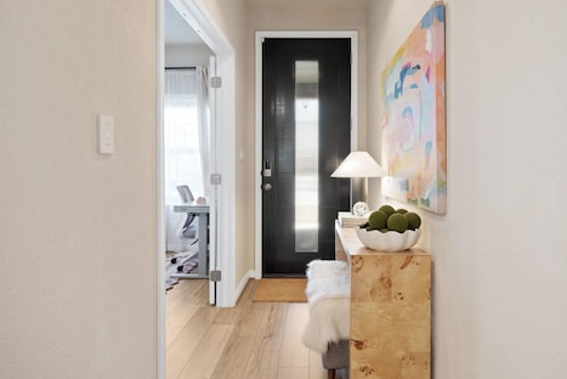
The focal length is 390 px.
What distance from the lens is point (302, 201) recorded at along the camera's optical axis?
3984 millimetres

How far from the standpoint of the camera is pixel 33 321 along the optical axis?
3.30ft

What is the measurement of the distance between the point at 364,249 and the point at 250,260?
2.40 metres

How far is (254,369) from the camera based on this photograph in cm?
230

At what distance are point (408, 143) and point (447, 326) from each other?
885 mm

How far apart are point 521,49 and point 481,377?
38.6 inches

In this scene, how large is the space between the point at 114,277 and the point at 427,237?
50.3 inches

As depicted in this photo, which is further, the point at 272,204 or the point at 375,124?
the point at 272,204

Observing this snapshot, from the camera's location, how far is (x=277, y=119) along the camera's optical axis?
395cm

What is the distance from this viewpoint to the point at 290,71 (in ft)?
12.8

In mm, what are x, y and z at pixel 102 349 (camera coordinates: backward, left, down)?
(-1288, 561, 495)

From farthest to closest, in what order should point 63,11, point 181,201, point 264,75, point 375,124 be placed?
1. point 181,201
2. point 264,75
3. point 375,124
4. point 63,11

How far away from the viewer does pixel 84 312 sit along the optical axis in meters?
1.19

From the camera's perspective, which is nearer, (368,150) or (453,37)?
(453,37)

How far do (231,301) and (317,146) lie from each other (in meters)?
1.69

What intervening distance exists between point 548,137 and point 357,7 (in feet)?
11.0

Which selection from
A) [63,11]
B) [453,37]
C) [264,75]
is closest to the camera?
[63,11]

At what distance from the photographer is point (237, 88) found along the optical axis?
3.43 m

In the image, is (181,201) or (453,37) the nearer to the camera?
(453,37)

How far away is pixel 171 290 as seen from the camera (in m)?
3.77

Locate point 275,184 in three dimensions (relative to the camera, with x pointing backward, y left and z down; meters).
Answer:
(-4.00, 0.08, -0.06)

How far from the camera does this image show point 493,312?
1.12m

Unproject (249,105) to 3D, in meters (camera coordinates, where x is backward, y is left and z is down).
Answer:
(-3.90, 0.34, -0.86)
